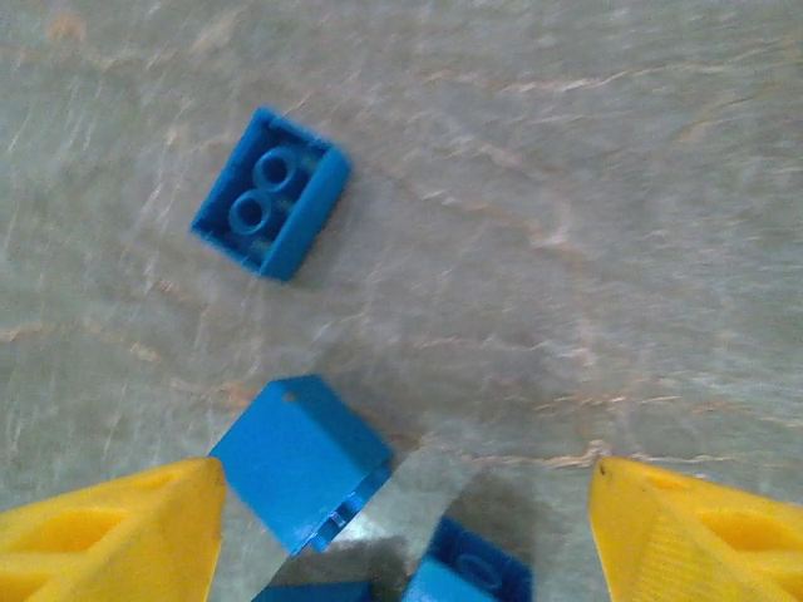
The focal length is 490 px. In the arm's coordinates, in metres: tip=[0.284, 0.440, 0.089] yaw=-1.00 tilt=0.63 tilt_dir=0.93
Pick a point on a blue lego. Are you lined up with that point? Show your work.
Blue lego: at (461, 570)
Spot straight below the gripper: (459, 432)
Offset right in the picture ≈ 0.003 m
Offset up in the picture ≈ -0.034 m
Picture right, in the arm's axes = (cos(yaw), sin(yaw)) = (cos(-1.00), sin(-1.00)) = (0.540, -0.841)
Picture up, in the arm's axes = (-sin(yaw), cos(yaw)) = (0.841, 0.540)
Move = offset right * picture right + offset up * picture up = 0.003 * (0.540, -0.841) + (-0.034) * (0.841, 0.540) = (-0.027, -0.021) m
Target = tip + move = (0.284, 0.440) + (-0.027, -0.021) = (0.257, 0.419) m
Length of the move = sqrt((-0.027)^2 + (-0.021)^2) = 0.034 m
Lined up (within 0.02 m)? 0.034 >= 0.02, so no
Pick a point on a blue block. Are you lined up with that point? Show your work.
Blue block: at (280, 184)
Spot straight below the gripper: (459, 432)
Offset right in the picture ≈ -0.053 m
Offset up in the picture ≈ 0.078 m
Picture right, in the arm's axes = (cos(yaw), sin(yaw)) = (cos(-1.00), sin(-1.00)) = (0.540, -0.841)
Picture up, in the arm's axes = (-sin(yaw), cos(yaw)) = (0.841, 0.540)
Move = offset right * picture right + offset up * picture up = -0.053 * (0.540, -0.841) + 0.078 * (0.841, 0.540) = (0.037, 0.087) m
Target = tip + move = (0.284, 0.440) + (0.037, 0.087) = (0.321, 0.527) m
Length of the move = sqrt(0.037^2 + 0.087^2) = 0.095 m
Lined up (within 0.02 m)? 0.095 >= 0.02, so no
